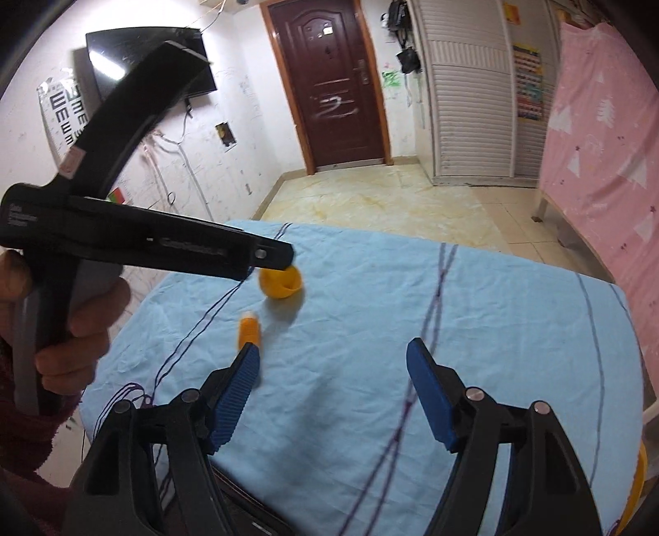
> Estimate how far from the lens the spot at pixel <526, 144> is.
4.7 feet.
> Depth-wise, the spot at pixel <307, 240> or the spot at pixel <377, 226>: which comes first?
The spot at pixel <307, 240>.
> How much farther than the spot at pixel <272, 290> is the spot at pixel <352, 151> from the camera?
7.0 feet.
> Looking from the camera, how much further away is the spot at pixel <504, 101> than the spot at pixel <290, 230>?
2.9 feet.
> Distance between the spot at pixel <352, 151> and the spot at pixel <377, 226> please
4.0 feet.
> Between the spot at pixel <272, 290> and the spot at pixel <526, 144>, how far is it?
7.9 feet.
